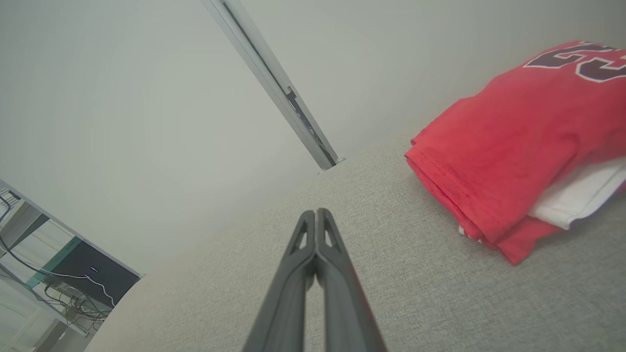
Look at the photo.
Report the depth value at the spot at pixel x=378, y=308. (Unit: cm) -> 20.9
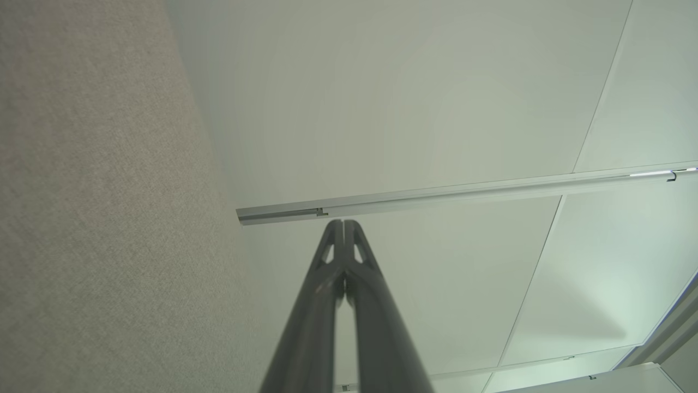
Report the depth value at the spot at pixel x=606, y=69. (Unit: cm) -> 67.6
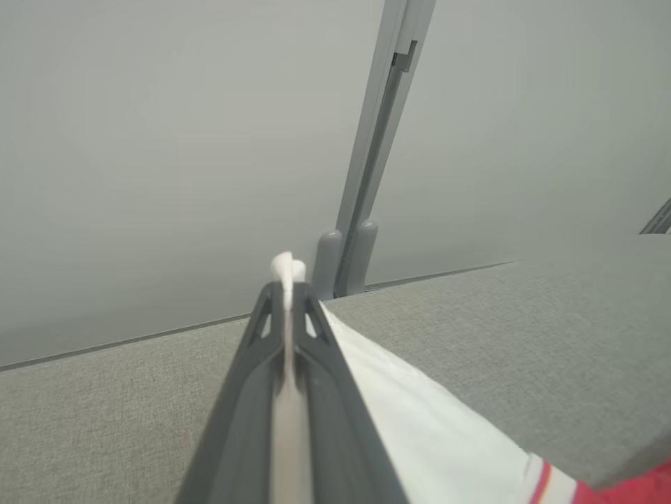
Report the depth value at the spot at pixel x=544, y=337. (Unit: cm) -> 28.4
